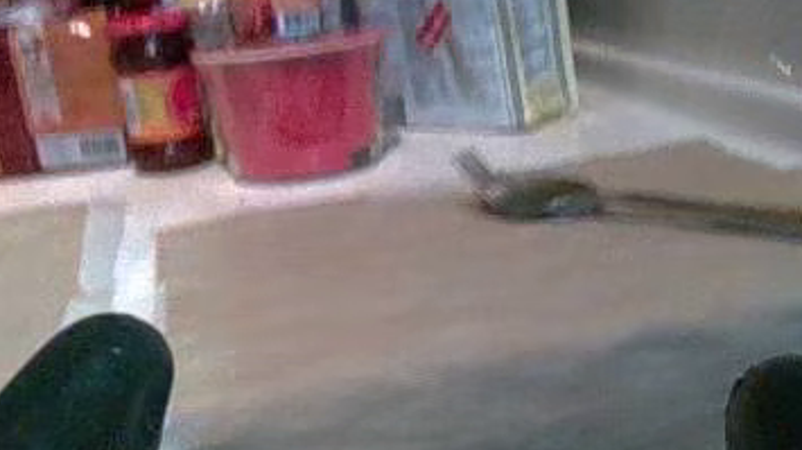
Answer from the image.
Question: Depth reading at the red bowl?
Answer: Roughly 55.9 centimeters.

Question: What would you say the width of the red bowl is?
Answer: Roughly 10.8 centimeters.

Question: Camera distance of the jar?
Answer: Roughly 63.2 centimeters.

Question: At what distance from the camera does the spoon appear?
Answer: Roughly 44.4 centimeters.

